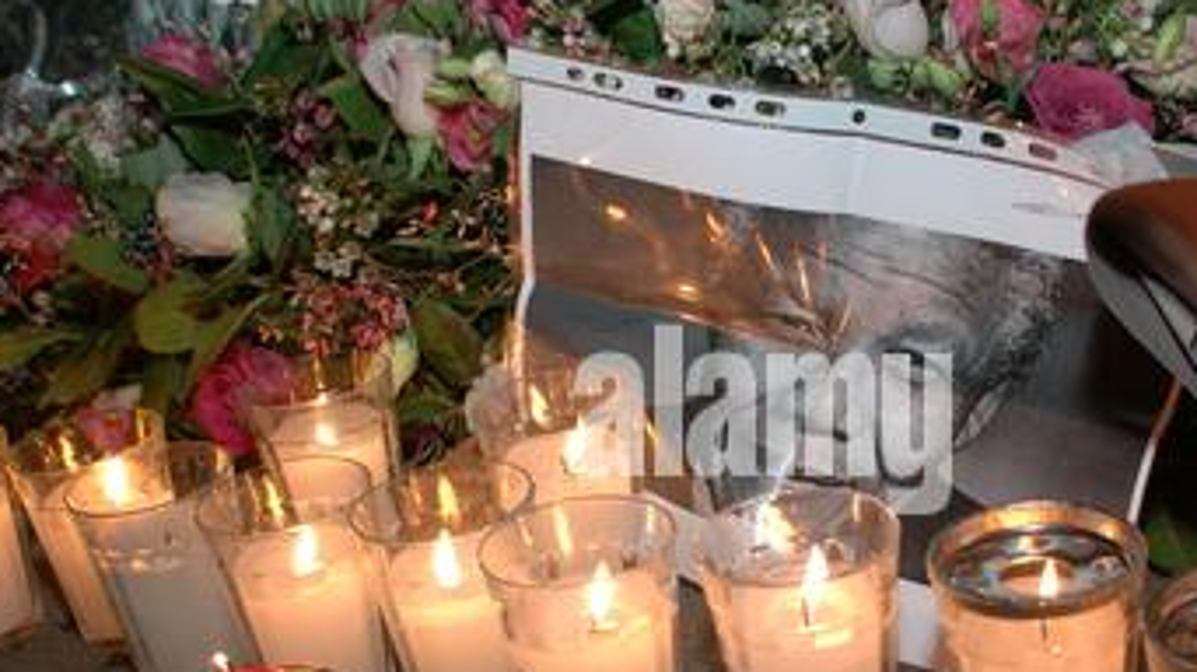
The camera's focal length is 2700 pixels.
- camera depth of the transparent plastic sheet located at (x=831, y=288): 39.8 in
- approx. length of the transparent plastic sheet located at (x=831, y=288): 10.1 in
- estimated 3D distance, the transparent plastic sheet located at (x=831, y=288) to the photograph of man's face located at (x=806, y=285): 0.4 in
